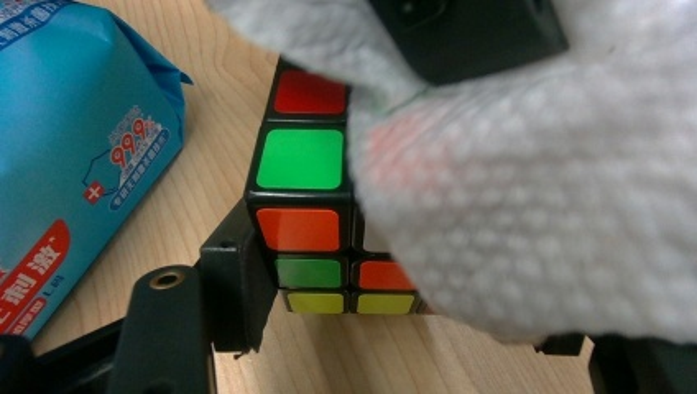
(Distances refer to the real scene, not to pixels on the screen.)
pixel (83, 96) / pixel (74, 73) distance - 7mm
excess range of pixel (74, 73) relative to pixel (666, 114) - 65mm
distance from pixel (666, 114) to pixel (48, 56) - 145mm
farther one between pixel (48, 56) and pixel (378, 281) - pixel (48, 56)
pixel (378, 281) ↔ pixel (81, 194) distance - 103mm
